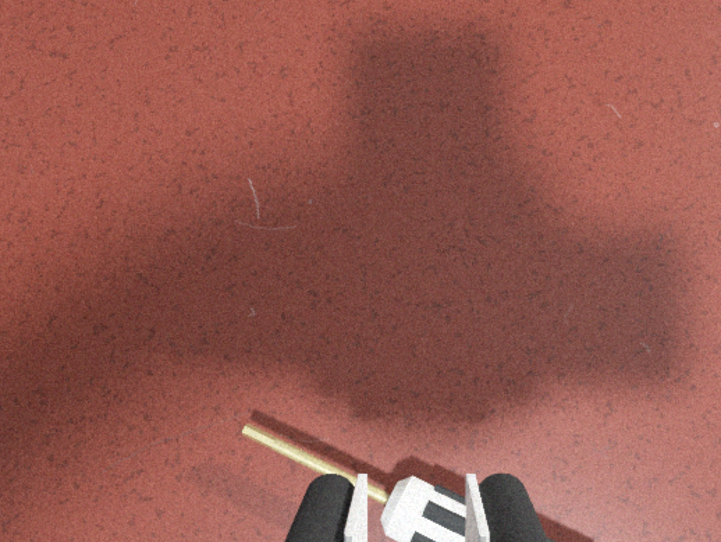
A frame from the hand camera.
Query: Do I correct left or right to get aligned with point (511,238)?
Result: right
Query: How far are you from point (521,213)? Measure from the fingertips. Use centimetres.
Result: 11.6
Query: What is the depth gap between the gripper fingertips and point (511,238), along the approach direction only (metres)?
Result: 0.090
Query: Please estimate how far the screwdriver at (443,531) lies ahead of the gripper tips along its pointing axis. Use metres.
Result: 0.048
